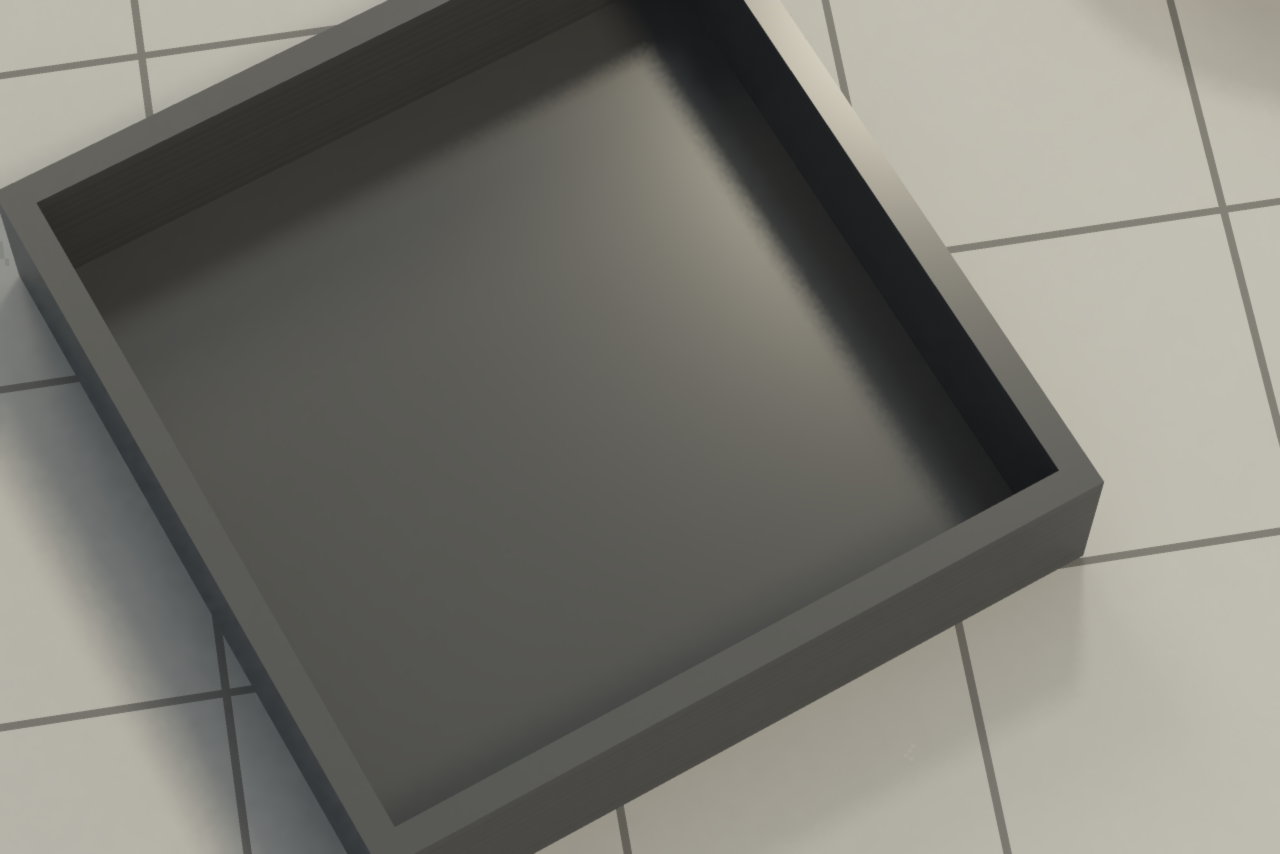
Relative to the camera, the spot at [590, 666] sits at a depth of 602 millimeters.
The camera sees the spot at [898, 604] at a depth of 584 millimeters.
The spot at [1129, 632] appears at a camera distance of 608 millimeters.
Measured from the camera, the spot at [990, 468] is 615 millimeters away.
